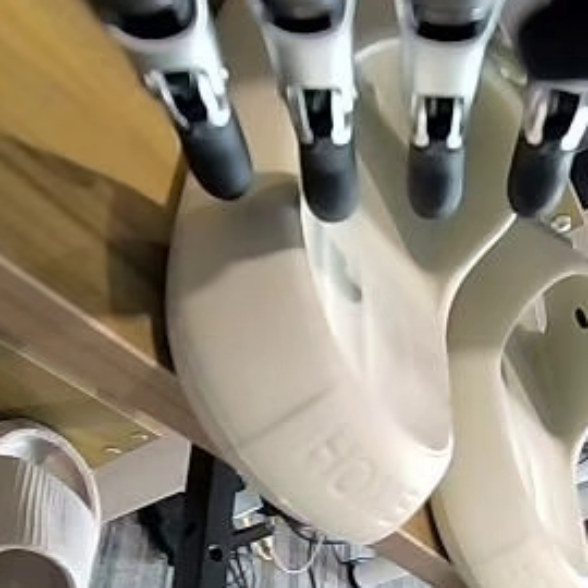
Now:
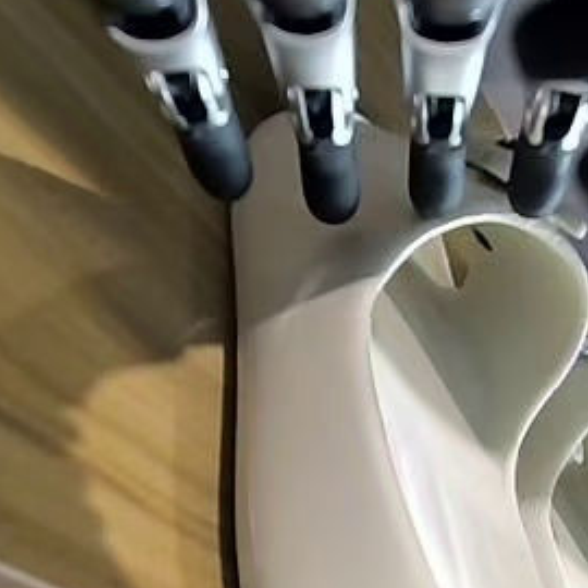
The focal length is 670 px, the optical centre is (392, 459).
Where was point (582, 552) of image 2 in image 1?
[532, 397]
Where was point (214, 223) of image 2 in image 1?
hidden
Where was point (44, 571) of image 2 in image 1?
[111, 329]
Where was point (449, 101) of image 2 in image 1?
on the gripper
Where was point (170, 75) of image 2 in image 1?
on the gripper
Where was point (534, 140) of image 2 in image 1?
on the gripper
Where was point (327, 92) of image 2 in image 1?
on the gripper
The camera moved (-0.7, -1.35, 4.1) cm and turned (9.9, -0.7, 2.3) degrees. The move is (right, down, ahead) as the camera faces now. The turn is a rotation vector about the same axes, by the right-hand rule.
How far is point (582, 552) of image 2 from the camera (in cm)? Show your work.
Same point in image 1: (532, 397)
Lens distortion: small
Without the rotation = (532, 397) rotated by (-9.9, 0.7, -2.3) degrees = (540, 507)
Shift in y = 507 - 552 = -45 px
Pixels from centre = 507 - 459 = 48 px
Depth = (focal length * move down - pixels from centre * move ahead) / shift = (670 * (-1.35) - 48 * 4.1) / (-45) = (-904.5 - 196.8) / (-45) = -1101.3 / (-45) = 24.5 cm
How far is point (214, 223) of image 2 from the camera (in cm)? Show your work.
Same point in image 1: hidden, so can't triangulate
Depth by eye: about 16.2 cm
